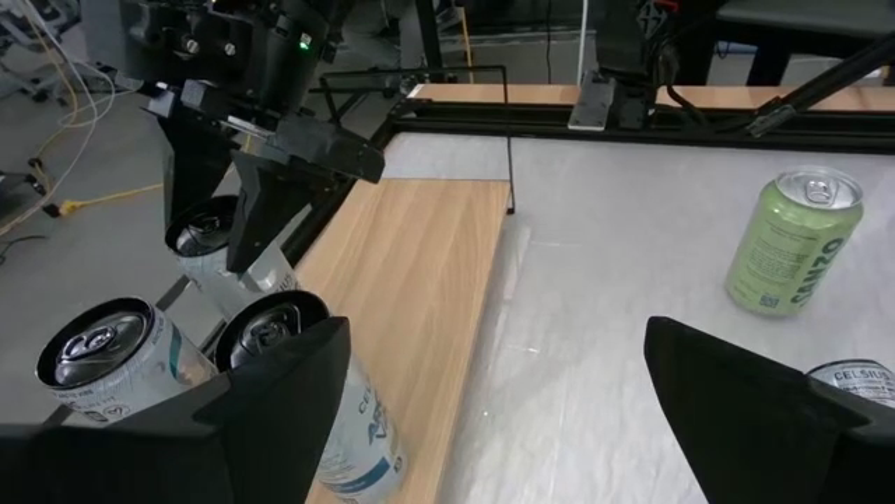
lateral and vertical end effector move to the silver can at [862, 377] ... right 26.1 centimetres, then down 12.1 centimetres
fingertips to the green can at [808, 209] ... 33.4 centimetres
distance from camera to the silver can at [862, 377] ... 29.7 centimetres
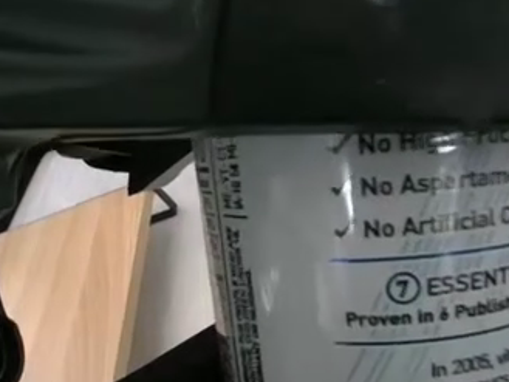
fingertips to the label at [390, 240] ... 5.5 centimetres
